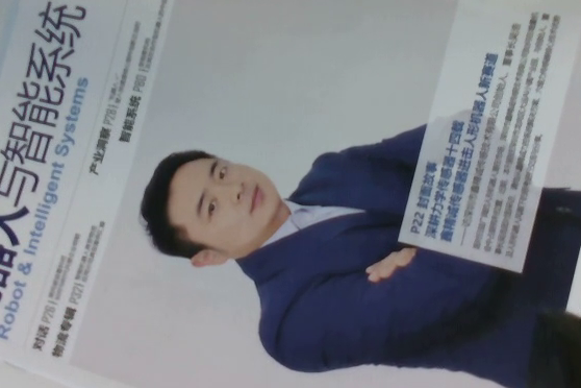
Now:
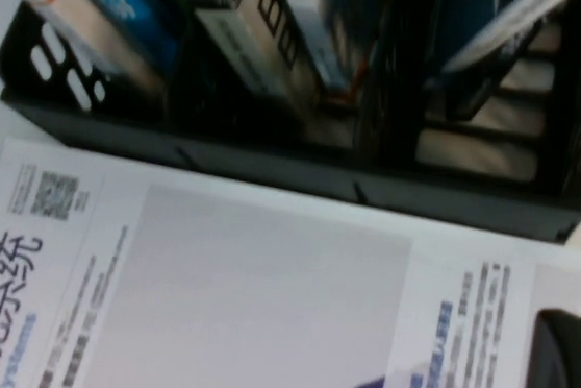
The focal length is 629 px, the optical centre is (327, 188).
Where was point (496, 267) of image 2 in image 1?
[545, 17]
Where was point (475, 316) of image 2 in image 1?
[520, 65]
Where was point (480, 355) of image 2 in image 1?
[522, 100]
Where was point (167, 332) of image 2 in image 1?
[215, 91]
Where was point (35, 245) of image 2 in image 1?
[79, 13]
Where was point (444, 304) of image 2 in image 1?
[488, 55]
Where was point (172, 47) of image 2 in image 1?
out of view
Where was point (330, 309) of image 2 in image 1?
[374, 65]
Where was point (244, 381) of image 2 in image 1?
[291, 134]
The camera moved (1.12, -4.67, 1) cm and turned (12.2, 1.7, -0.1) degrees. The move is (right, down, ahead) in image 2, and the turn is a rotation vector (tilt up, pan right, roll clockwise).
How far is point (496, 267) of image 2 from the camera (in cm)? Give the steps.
Same point in image 1: (545, 17)
Lens distortion: small
Without the rotation = (545, 17) rotated by (-12.2, -1.7, 0.1) degrees = (518, 156)
Shift in y = 156 - 267 = -111 px
Pixels from centre = 156 - 188 = -32 px
Depth = (focal length * move down - pixels from centre * move ahead) / shift = (629 * (-4.67) - (-32) * 1) / (-111) = (-2937.43 - (-32)) / (-111) = -2905.43 / (-111) = 26.2 cm
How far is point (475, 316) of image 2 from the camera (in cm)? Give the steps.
Same point in image 1: (520, 65)
Lens distortion: small
Without the rotation = (520, 65) rotated by (-12.2, -1.7, 0.1) degrees = (496, 201)
Shift in y = 201 - 316 = -115 px
Pixels from centre = 201 - 188 = 13 px
Depth = (focal length * move down - pixels from centre * move ahead) / shift = (629 * (-4.67) - 13 * 1) / (-115) = (-2937.43 - 13) / (-115) = -2950.43 / (-115) = 25.7 cm
